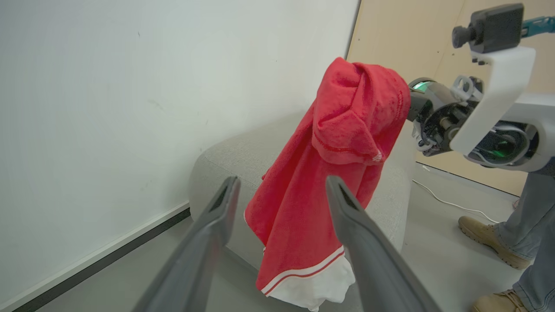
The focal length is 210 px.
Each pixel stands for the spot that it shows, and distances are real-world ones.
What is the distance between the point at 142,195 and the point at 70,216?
172mm

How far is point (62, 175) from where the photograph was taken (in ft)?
1.450

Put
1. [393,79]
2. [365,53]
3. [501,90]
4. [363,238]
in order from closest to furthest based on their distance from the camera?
[363,238] < [501,90] < [393,79] < [365,53]

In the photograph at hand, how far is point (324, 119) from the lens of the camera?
7.31 inches

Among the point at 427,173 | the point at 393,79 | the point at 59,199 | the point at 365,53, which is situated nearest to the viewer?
the point at 393,79

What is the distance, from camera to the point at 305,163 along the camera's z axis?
235mm

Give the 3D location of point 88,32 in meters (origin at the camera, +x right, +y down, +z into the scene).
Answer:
(-0.371, -0.261, 0.393)

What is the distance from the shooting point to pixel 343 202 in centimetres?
8.6

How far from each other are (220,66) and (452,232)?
119.6cm

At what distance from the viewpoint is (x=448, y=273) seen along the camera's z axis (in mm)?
747

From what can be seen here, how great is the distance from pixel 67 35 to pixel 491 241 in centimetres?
146.2

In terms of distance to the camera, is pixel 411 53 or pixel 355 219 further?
pixel 411 53

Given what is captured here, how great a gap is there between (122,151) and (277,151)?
0.402 meters

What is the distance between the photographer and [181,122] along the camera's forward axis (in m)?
0.647

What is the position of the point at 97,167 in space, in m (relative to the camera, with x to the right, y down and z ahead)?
(-0.433, 0.005, 0.496)

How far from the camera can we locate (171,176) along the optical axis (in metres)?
0.690

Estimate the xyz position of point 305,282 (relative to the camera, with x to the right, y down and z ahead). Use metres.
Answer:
(0.043, 0.181, 0.324)

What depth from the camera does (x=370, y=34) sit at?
47.72 inches

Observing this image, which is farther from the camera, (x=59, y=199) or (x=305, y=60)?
(x=305, y=60)

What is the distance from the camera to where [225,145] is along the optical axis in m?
0.622

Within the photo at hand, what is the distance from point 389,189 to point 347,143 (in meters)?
0.416

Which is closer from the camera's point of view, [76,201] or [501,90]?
[501,90]

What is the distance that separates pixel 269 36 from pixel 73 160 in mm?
740
